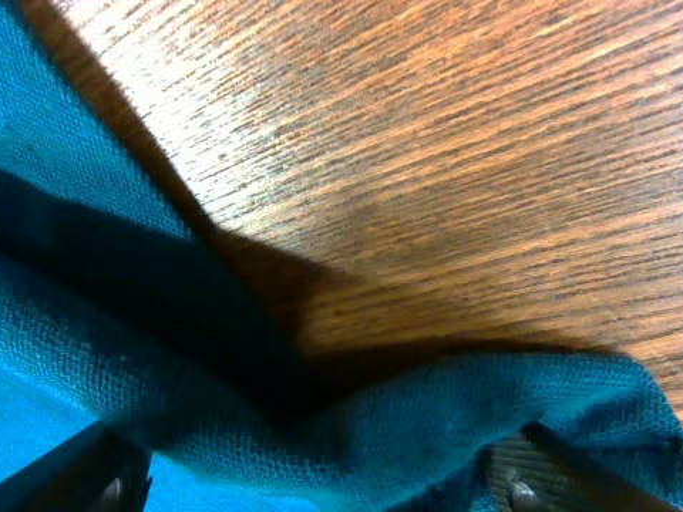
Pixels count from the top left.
<question>Compute the displacement from the fingertips to the blue cloth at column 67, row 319 in the end-effector frame.</question>
<answer>In the tool frame, the blue cloth is offset from the fingertips by 4.7 centimetres to the left, 2.6 centimetres up and 0.1 centimetres back.</answer>
